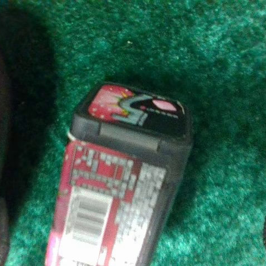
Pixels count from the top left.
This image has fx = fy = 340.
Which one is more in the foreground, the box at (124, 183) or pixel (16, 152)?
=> The box at (124, 183) sits closer.
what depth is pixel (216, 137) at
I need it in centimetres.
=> Pixel (216, 137) sits about 15.5 cm away.
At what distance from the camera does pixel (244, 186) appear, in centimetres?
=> About 16.5 cm.
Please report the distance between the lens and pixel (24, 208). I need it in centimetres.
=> Maybe 17.4 cm.
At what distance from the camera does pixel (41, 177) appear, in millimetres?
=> Pixel (41, 177) sits about 167 mm away.
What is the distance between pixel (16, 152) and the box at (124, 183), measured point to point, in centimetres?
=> Around 7.1 cm, point to point.
